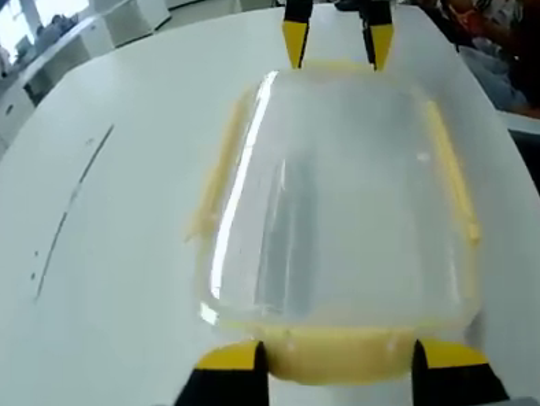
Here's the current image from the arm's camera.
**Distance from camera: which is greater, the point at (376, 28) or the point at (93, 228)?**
point at (93, 228)

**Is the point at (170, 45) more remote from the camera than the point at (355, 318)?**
Yes.

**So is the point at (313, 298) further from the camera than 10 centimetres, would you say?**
Yes.

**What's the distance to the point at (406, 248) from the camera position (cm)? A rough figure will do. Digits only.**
20

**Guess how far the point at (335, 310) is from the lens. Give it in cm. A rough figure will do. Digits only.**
17

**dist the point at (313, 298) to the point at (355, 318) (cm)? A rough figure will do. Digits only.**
3

